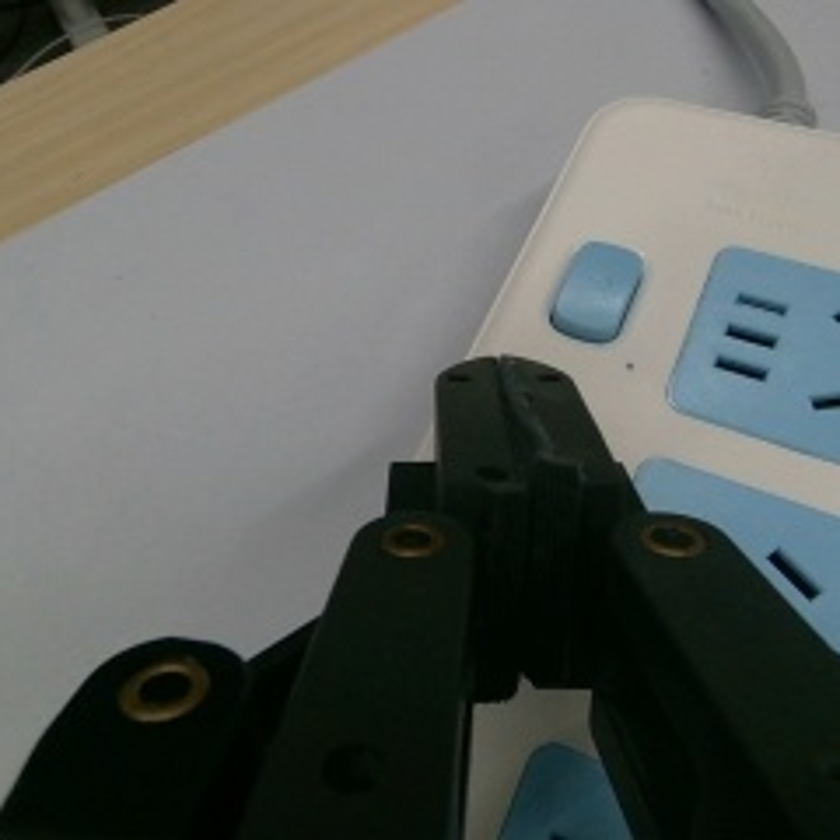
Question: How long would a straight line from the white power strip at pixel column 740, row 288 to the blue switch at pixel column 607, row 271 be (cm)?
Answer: approx 2.2 cm

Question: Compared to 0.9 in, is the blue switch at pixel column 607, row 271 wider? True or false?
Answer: False

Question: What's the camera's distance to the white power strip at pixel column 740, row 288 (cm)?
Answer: The camera is 12.5 cm from the white power strip at pixel column 740, row 288.

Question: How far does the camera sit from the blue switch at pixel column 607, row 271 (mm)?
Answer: 127 mm from the camera.

